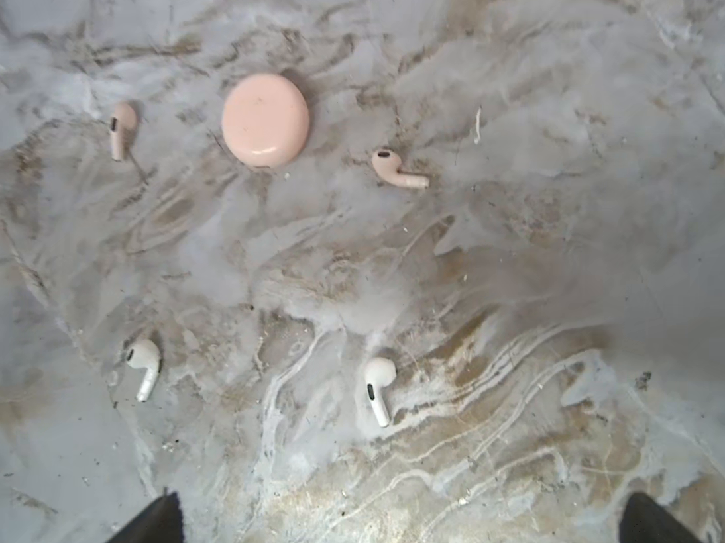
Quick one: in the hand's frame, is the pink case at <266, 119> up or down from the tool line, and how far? 4.5 cm up
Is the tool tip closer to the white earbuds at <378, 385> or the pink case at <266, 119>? white earbuds
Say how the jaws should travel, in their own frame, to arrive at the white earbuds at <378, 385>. 1.0 cm to the left, 6.8 cm down, 11.8 cm forward
